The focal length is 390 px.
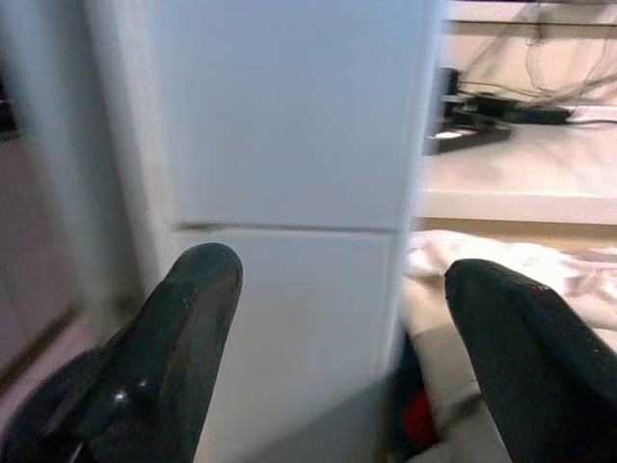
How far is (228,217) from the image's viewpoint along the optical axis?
219 mm

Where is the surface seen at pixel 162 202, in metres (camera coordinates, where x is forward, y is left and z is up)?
(0.208, 0.080, 0.017)

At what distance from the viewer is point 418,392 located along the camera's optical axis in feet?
0.833

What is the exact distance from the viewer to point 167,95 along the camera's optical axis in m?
0.186

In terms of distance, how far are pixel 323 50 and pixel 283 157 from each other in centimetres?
5.5

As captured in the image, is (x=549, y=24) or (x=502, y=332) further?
(x=549, y=24)

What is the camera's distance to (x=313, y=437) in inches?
12.14

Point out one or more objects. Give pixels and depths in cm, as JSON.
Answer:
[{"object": "white panel", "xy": [288, 117], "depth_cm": 19.3}]

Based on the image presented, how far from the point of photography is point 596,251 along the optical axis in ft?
1.190

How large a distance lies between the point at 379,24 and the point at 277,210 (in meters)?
0.104

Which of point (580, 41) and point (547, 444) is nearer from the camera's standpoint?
point (547, 444)

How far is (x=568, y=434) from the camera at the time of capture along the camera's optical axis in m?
0.059

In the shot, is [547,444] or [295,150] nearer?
[547,444]

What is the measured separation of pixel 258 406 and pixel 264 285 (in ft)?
0.362

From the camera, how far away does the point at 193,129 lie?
0.195 metres

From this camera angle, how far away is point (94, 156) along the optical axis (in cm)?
19.0

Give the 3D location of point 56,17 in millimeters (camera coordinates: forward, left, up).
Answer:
(162, 107, 90)

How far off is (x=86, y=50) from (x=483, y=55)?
884 millimetres
